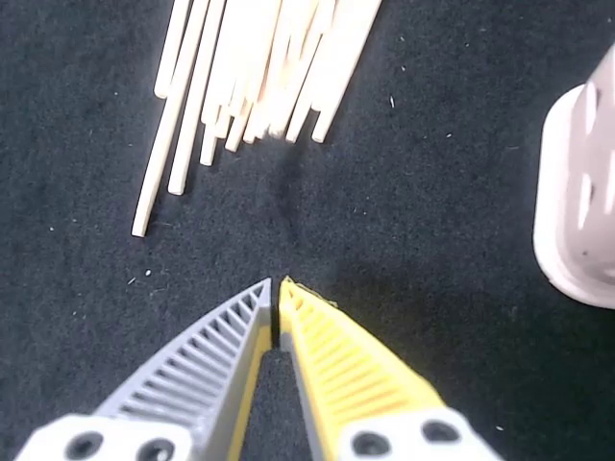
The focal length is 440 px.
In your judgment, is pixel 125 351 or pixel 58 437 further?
pixel 125 351

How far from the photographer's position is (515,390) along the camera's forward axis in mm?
132

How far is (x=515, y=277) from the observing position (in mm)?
138

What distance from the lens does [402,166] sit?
15.4cm

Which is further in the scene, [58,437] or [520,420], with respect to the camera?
[520,420]

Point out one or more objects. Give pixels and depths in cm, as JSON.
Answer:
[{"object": "chopsticks", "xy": [250, 78], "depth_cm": 16.5}]

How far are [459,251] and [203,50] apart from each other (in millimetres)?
125

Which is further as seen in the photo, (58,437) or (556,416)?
(556,416)

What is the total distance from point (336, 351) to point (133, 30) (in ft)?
0.558

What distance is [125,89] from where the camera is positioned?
0.187 m

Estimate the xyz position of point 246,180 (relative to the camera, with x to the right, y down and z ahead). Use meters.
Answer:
(-0.019, -0.017, 0.165)

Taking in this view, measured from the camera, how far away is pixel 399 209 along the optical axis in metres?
0.151

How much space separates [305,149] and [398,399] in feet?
0.330

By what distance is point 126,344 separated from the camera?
0.161m

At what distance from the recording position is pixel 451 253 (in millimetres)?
144

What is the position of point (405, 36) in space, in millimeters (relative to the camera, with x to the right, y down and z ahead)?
(40, -71, 165)

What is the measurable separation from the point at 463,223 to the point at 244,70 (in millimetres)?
97

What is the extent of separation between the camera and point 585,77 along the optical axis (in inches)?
5.80
